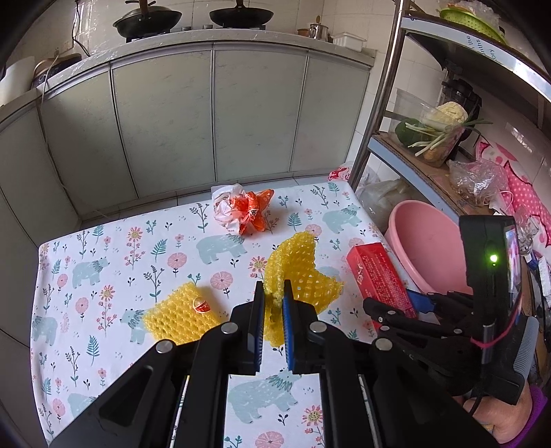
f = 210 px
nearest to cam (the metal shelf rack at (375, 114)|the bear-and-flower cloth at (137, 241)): bear-and-flower cloth
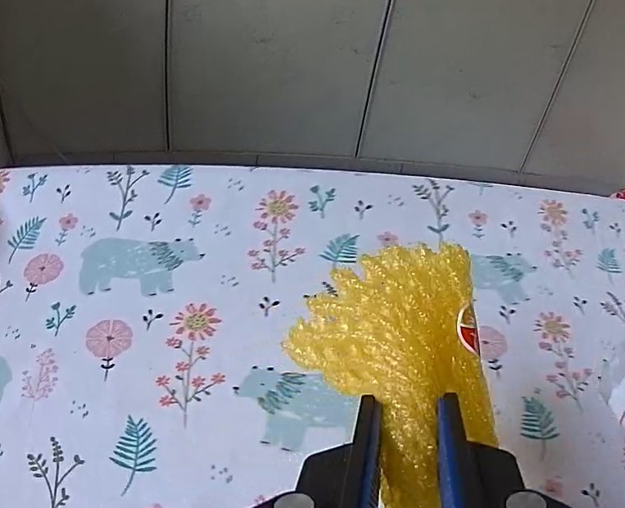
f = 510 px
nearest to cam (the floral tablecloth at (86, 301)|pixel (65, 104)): floral tablecloth at (86, 301)
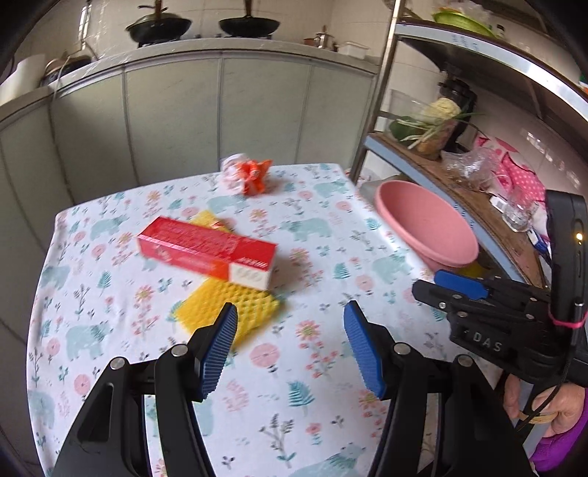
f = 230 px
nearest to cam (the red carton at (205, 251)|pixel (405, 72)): red carton at (205, 251)
